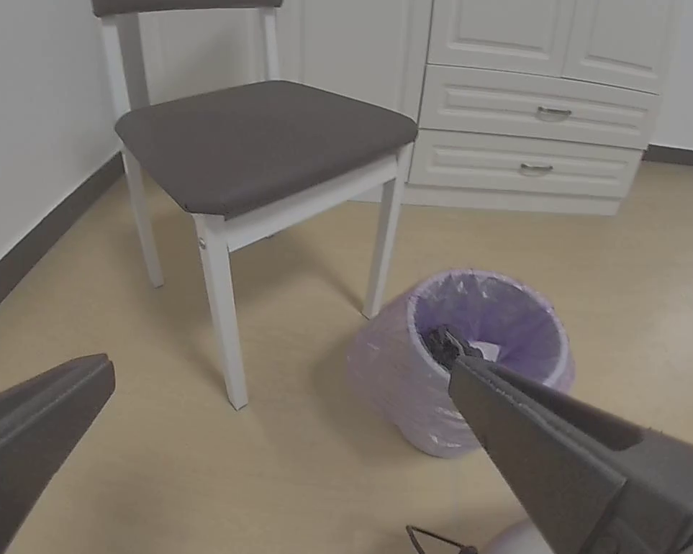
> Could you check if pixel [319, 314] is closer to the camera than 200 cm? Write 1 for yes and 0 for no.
1
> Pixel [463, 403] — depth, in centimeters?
About 9.7 cm.
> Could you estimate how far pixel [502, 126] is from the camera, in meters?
About 0.984 m.
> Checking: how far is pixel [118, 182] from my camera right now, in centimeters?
About 112.5 cm.
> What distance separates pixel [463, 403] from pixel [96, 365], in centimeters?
About 9.4 cm.
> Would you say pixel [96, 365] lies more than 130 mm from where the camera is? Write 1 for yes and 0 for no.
0
